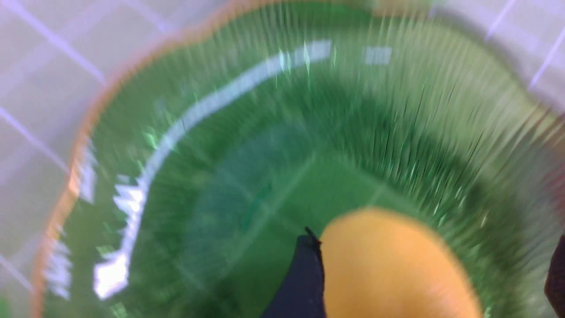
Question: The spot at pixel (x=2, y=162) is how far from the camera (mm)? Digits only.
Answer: 198

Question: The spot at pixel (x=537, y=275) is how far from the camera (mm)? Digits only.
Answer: 216

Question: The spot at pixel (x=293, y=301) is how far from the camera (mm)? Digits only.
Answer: 85

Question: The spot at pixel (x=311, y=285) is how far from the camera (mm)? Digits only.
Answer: 90

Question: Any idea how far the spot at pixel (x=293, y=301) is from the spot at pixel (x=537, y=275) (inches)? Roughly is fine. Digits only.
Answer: 8

